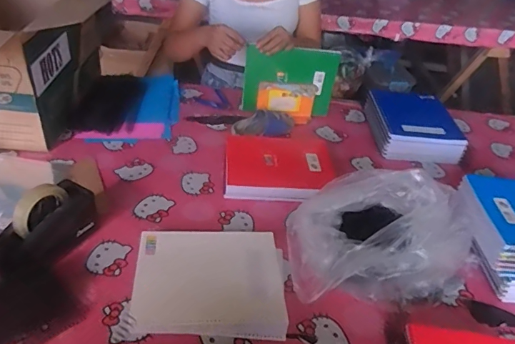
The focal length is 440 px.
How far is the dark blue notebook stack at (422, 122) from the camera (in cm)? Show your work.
Edge pixels: (369, 126), (467, 138)
Real size ≈ 27.9 cm
Apparent size = √((467 - 369)² + (138 - 126)²) = 99 px
Depth = focal length × real size / apparent size = 440 × 27.9 / 99 = 124.0 cm
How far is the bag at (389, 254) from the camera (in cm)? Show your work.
Edge pixels: (286, 235), (471, 235)
Real size ≈ 34.6 cm
Apparent size = 471 - 286 = 185 px
Depth = focal length × real size / apparent size = 440 × 34.6 / 185 = 82.3 cm
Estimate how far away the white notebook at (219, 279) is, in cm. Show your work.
Edge pixels: (132, 288), (284, 287)
Real size ≈ 26.6 cm
Apparent size = √((284 - 132)² + (288 - 287)²) = 152 px
Depth = focal length × real size / apparent size = 440 × 26.6 / 152 = 77.0 cm
